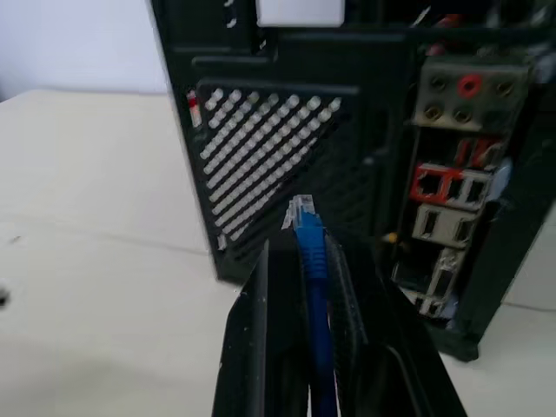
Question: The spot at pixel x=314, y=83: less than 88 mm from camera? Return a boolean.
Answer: False

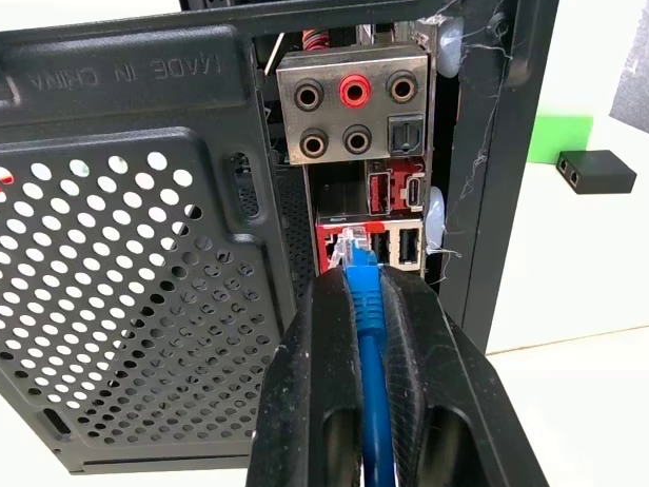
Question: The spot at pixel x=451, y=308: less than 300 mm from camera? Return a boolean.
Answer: True

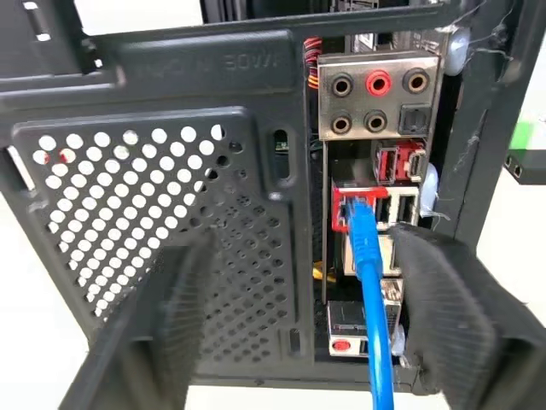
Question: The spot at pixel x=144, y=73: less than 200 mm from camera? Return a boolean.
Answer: True

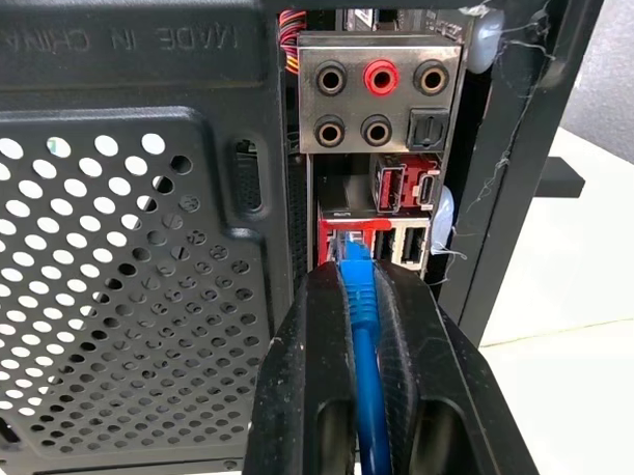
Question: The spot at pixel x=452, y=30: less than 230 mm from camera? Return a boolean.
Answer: True

